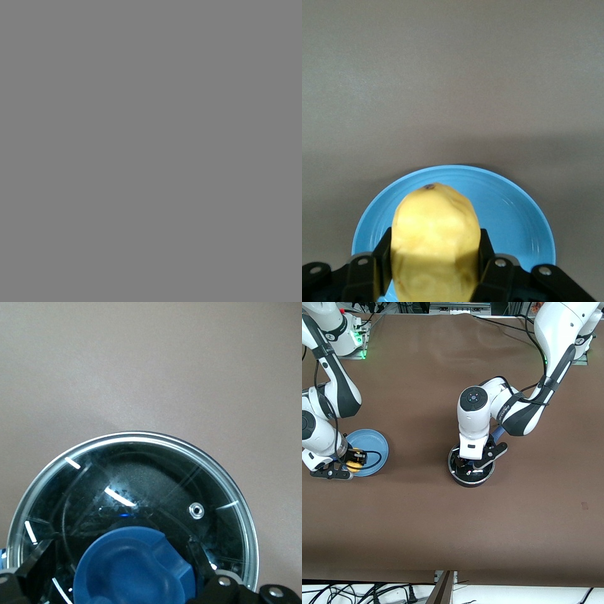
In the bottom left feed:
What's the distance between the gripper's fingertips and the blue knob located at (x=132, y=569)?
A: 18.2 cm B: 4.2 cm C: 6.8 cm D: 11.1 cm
B

